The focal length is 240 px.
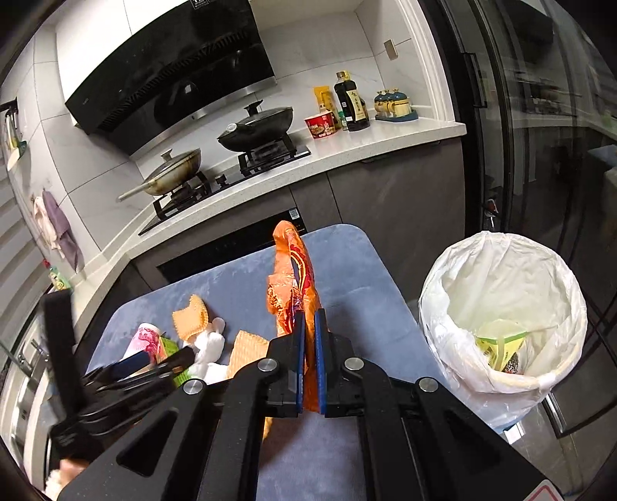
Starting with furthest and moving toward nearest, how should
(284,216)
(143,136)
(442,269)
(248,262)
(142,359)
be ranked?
(143,136), (284,216), (248,262), (442,269), (142,359)

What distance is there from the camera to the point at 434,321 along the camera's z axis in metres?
0.22

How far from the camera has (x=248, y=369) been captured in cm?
7.6

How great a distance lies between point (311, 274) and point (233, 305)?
26.1 cm

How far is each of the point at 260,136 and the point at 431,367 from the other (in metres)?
0.85

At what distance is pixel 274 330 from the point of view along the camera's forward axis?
11.74 inches

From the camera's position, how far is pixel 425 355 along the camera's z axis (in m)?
0.21

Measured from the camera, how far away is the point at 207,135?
3.401 ft

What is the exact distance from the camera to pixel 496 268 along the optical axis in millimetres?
313

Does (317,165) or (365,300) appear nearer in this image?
(365,300)

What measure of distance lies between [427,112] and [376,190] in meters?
0.45

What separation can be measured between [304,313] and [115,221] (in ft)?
3.78

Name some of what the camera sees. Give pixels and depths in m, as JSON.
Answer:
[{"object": "kitchen counter", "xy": [347, 154], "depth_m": 0.639}, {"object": "white liner", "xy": [501, 308], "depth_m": 0.332}, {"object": "crumpled orange wrapper", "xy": [291, 270], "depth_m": 0.154}, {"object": "blue-grey table", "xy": [359, 278], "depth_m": 0.326}]

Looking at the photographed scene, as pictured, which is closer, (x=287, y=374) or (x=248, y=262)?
(x=287, y=374)

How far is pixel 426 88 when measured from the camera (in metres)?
0.65

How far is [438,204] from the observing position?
2.524ft

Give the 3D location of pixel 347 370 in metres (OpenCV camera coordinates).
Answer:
(0.013, 0.039, 0.077)

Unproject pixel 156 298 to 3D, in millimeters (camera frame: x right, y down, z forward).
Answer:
(-353, 91, 465)
